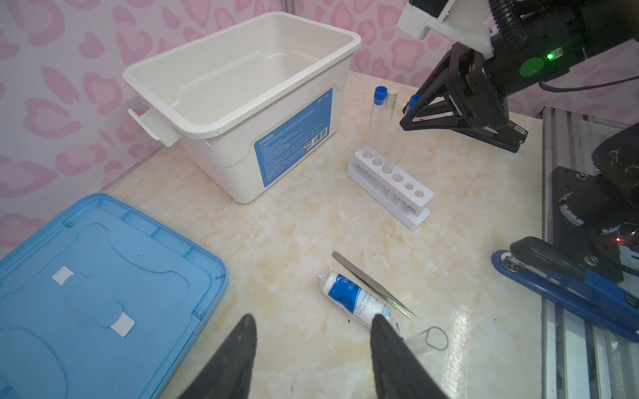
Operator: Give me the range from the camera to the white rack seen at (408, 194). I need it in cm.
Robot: I'd estimate 34.1cm.
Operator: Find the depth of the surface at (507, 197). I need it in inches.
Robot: About 15.4in.
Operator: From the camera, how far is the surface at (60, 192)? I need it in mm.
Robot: Depth: 406mm.
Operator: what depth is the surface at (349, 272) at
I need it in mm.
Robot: Depth: 325mm.
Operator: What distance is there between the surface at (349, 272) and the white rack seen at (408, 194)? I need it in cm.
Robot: Straight line: 14.2cm.
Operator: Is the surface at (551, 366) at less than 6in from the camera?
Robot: no
